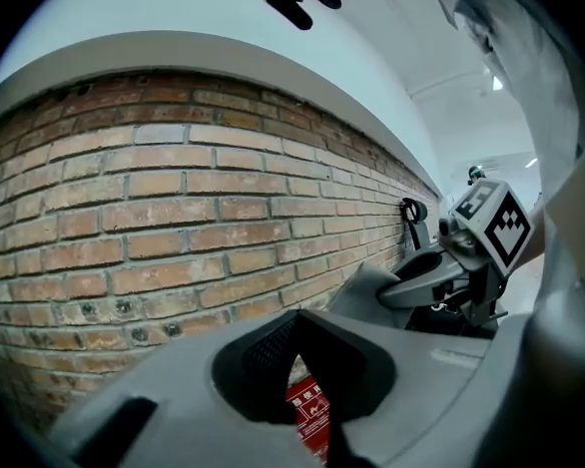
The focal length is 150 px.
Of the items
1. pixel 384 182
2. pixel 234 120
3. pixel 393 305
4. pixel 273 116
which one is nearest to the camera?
pixel 393 305

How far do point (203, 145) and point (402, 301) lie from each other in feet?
1.463

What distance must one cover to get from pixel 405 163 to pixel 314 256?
1.031m

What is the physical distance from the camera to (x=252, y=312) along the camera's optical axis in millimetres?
323

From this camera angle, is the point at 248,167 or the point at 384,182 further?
the point at 384,182

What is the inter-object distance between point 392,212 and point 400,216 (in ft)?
0.461

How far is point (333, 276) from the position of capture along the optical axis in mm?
475

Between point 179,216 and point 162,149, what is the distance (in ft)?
0.491

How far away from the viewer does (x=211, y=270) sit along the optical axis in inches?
11.08

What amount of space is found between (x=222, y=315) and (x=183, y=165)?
13.00 inches

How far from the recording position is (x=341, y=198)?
0.515 meters

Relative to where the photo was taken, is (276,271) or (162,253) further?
(276,271)

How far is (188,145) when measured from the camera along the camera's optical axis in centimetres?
25.9

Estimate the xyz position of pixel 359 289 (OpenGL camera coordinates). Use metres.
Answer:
(0.085, -0.070, -0.174)

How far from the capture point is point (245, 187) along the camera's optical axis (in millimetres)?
329

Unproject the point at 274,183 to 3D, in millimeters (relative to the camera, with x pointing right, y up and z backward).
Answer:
(-46, 129, -369)

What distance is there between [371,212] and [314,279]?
16.67 inches

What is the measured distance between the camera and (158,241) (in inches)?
9.00

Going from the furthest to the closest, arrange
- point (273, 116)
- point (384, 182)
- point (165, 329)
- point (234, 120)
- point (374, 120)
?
point (384, 182), point (374, 120), point (273, 116), point (234, 120), point (165, 329)

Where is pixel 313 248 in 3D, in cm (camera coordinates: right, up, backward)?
(6.2, -4.3, -43.2)

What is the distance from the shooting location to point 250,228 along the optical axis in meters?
0.332

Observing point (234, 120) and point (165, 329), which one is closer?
point (165, 329)

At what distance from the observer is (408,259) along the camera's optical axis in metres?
0.185
